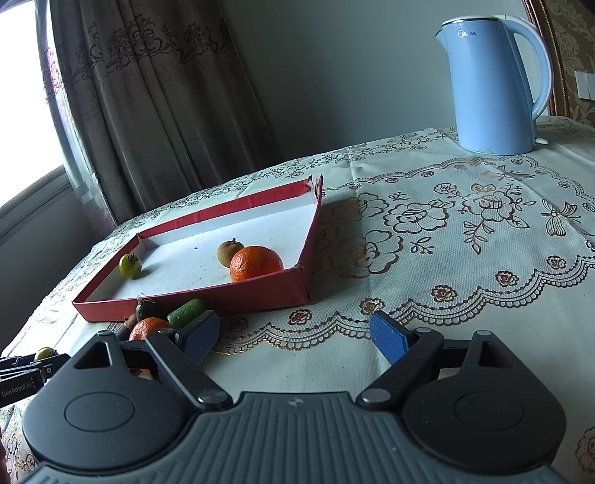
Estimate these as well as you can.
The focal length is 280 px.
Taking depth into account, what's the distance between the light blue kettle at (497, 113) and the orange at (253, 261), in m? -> About 0.407 m apart.
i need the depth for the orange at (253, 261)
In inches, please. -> Close to 8.1 in.
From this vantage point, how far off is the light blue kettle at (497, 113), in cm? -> Somewhere near 29.9 cm.
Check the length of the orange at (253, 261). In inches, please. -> around 1.5 in
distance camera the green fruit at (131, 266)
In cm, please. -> The green fruit at (131, 266) sits about 33.3 cm away.
